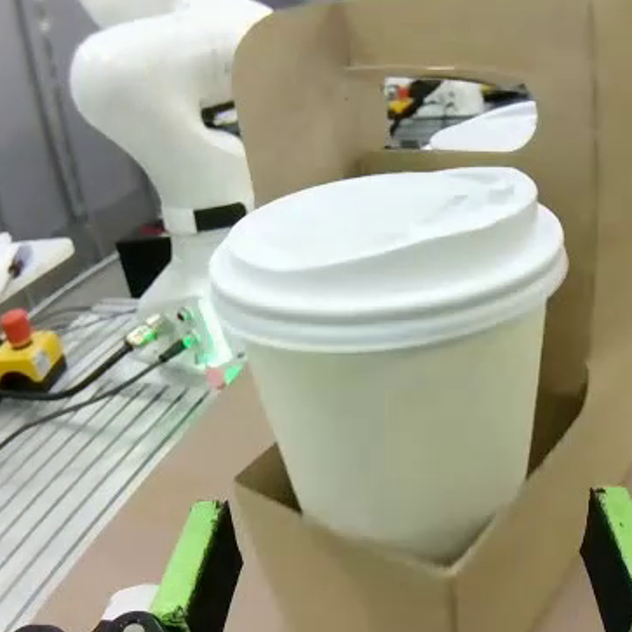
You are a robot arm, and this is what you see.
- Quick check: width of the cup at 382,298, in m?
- 0.069 m
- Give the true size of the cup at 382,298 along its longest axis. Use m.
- 0.100 m
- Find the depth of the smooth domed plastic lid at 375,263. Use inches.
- 4.7 in
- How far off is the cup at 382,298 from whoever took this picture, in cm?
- 12.0 cm
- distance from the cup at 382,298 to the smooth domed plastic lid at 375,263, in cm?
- 0.7 cm
